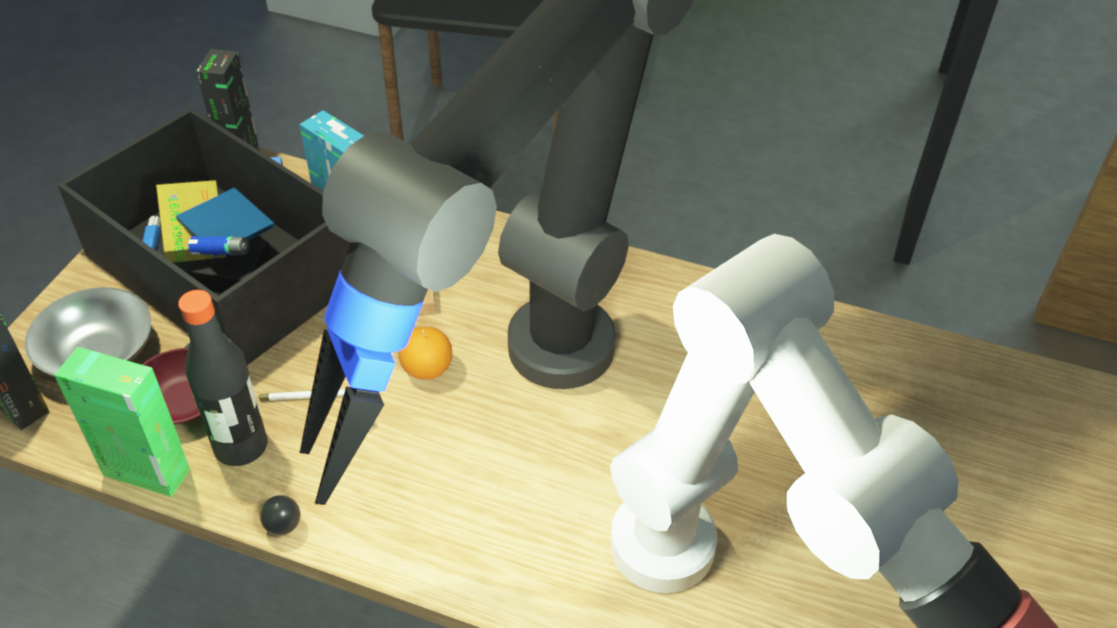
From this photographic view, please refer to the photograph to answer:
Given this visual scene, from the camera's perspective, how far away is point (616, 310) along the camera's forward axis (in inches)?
55.95

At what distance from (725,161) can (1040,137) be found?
2.671ft

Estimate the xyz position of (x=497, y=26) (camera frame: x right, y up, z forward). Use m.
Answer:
(-0.126, 0.598, 2.389)

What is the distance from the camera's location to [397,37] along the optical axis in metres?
3.157

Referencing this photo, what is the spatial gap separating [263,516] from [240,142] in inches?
20.12

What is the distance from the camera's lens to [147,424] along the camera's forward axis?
114.2 cm

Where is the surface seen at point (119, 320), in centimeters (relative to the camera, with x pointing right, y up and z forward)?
(-52.9, -0.8, 138.4)

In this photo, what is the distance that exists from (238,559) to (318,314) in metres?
0.821

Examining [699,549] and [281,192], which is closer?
[699,549]

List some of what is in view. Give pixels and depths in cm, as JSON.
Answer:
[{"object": "battery", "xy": [218, 245], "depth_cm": 133.3}, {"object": "box", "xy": [227, 94], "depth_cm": 146.2}]

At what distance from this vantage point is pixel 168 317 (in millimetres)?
1397

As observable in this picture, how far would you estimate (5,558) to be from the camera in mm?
2042

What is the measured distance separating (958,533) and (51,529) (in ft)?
5.804

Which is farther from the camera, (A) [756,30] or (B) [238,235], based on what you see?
(A) [756,30]

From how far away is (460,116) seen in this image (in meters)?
0.952

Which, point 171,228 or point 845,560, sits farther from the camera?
point 171,228

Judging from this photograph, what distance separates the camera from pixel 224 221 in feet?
4.568

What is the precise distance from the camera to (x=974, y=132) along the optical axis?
2.908 metres
